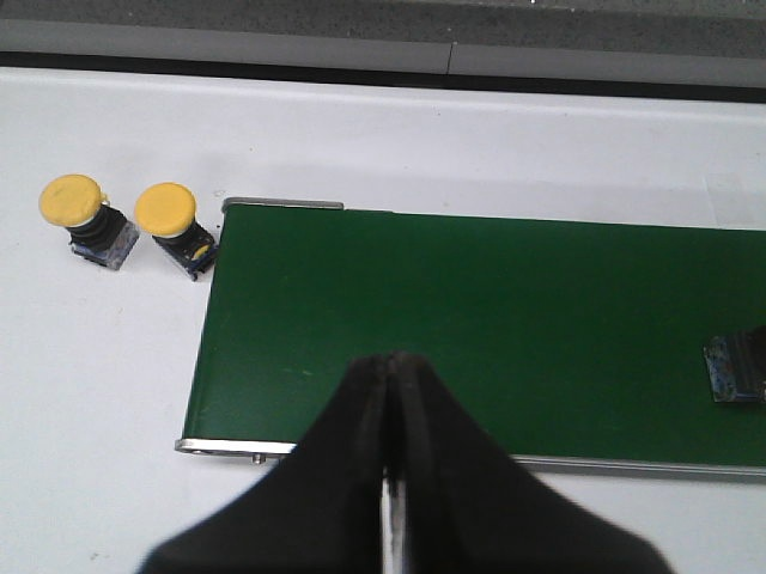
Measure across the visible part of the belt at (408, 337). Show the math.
Actual size ≈ 30.4 cm
Endpoints: (205, 326), (739, 355)
Apparent size = sqrt((739 - 205)^2 + (355 - 326)^2) = 535 px
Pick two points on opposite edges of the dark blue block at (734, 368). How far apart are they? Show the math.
Actual size ≈ 3.8 cm
Endpoints: (734, 333), (734, 402)
Apparent size = 402 - 333 = 69 px
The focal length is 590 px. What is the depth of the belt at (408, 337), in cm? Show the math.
Depth = focal length * actual size / apparent size = 590 * 30.4 / 535 = 33.5 cm
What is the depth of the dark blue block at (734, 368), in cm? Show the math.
Depth = focal length * actual size / apparent size = 590 * 3.8 / 69 = 32.5 cm
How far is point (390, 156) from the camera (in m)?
0.482
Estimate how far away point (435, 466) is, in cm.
7.4
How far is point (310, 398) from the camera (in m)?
0.330
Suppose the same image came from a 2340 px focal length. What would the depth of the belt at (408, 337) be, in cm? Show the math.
Depth = focal length * actual size / apparent size = 2340 * 30.4 / 535 = 133.0 cm
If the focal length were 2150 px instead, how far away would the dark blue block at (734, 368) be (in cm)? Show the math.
Depth = focal length * actual size / apparent size = 2150 * 3.8 / 69 = 118.4 cm
